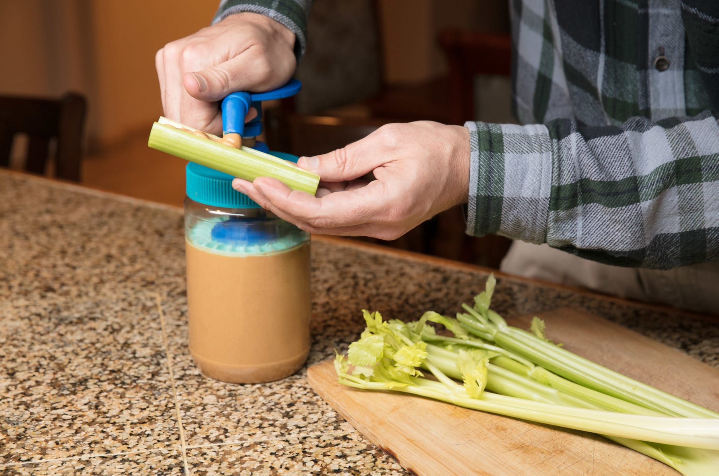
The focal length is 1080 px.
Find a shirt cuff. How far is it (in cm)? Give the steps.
Position in the image: (509, 180)
Endpoints: (507, 124), (512, 238)
Apparent size = √((512 − 507)² + (238 − 124)²) = 114 px
Actual size ≈ 8.9 cm
Depth = focal length × actual size ÷ apparent size = 1080 × 8.9 ÷ 114 = 84.3 cm
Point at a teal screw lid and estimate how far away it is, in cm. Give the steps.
Position in the image: (219, 186)
Endpoints: (185, 190), (295, 161)
Apparent size = √((295 − 185)² + (190 − 161)²) = 114 px
Actual size ≈ 8.8 cm
Depth = focal length × actual size ÷ apparent size = 1080 × 8.8 ÷ 114 = 83.4 cm
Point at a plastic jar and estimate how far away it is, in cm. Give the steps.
Position in the image: (243, 282)
Endpoints: (215, 170), (267, 379)
Apparent size = √((267 − 215)² + (379 − 170)²) = 215 px
Actual size ≈ 17.3 cm
Depth = focal length × actual size ÷ apparent size = 1080 × 17.3 ÷ 215 = 86.9 cm
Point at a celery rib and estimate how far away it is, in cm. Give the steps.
Position in the image: (229, 157)
Endpoints: (150, 133), (317, 184)
Apparent size = √((317 − 150)² + (184 − 133)²) = 175 px
Actual size ≈ 12.9 cm
Depth = focal length × actual size ÷ apparent size = 1080 × 12.9 ÷ 175 = 79.6 cm
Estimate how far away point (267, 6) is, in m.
0.973
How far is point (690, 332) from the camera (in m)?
1.034
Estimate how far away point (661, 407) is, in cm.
83.0
